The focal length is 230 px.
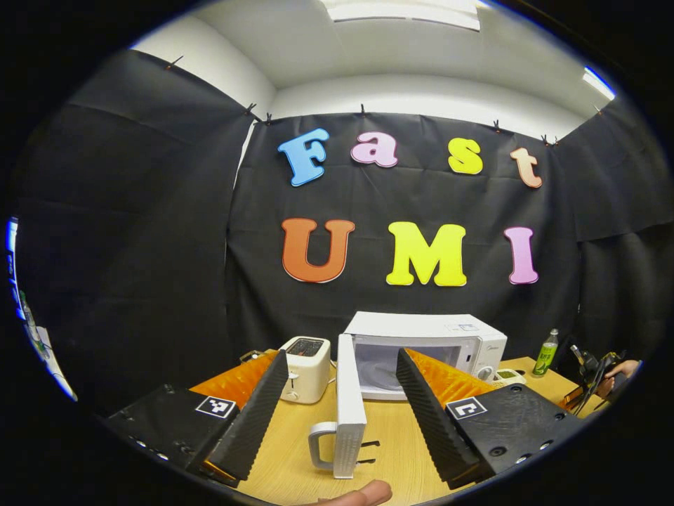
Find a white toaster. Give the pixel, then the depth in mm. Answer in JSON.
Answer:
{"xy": [305, 368], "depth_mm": 427}

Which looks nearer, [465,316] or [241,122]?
[465,316]

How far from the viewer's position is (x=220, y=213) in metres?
0.82

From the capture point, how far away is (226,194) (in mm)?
842

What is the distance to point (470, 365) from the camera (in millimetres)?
384

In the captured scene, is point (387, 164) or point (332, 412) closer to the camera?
point (332, 412)

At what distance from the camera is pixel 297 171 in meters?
0.95

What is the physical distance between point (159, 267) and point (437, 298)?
1.03 meters

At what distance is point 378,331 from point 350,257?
0.44 meters

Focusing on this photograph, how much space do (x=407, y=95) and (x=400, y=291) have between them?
4.332 feet

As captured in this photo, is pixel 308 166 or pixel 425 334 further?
pixel 308 166

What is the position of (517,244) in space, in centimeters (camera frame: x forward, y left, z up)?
(73.1, -76.9, 4.2)

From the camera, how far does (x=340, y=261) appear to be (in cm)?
86.3

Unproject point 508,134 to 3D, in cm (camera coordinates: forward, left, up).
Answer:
(79.3, -93.1, 75.4)

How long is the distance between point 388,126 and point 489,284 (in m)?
0.95

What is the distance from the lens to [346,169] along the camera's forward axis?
0.92 m

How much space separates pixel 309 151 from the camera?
3.131ft

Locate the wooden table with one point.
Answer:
[395,436]

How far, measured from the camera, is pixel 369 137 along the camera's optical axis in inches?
36.38

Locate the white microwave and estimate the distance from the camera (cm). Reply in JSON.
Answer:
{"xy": [427, 337], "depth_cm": 41.8}
